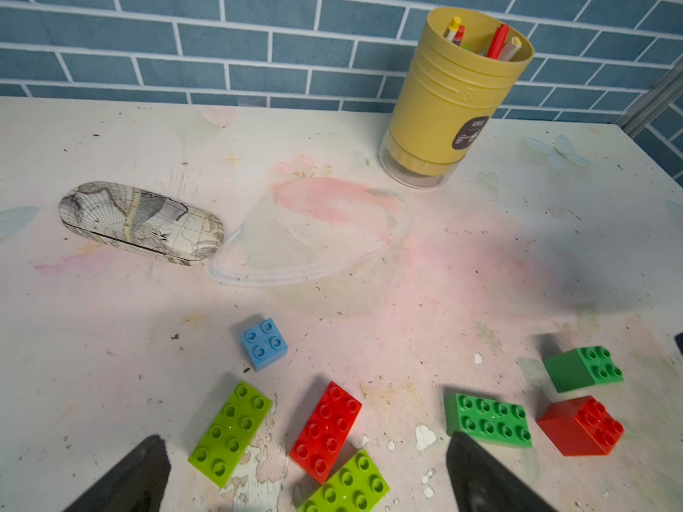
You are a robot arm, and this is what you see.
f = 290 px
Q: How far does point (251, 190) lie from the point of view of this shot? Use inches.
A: Approximately 14.3 inches.
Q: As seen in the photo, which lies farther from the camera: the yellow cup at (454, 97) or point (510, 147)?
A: Point (510, 147).
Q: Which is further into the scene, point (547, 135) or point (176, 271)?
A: Point (547, 135).
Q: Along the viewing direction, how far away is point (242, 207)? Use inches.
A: Approximately 13.6 inches.
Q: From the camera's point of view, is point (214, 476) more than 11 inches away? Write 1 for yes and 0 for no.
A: 0
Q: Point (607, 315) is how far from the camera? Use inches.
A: Approximately 15.2 inches.
